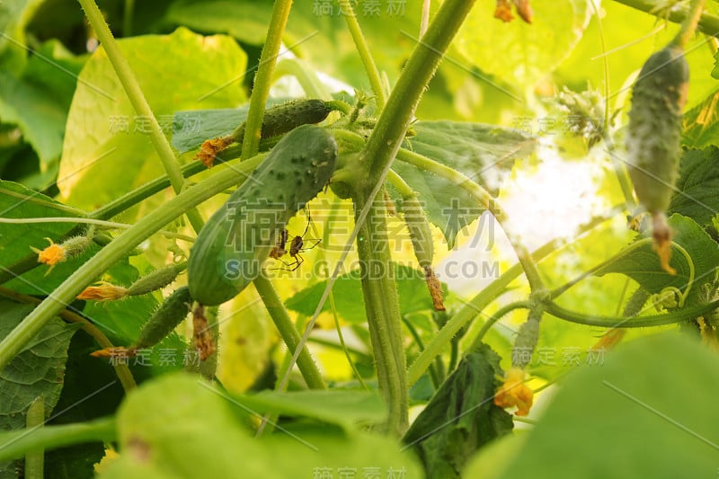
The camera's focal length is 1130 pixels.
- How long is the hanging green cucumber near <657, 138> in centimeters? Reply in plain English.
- Approximately 7.8 centimeters.
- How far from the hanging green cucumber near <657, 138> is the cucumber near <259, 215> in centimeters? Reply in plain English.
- Around 16.1 centimeters, point to point.
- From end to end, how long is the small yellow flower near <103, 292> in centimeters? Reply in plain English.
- It measures roughly 2.2 centimeters.
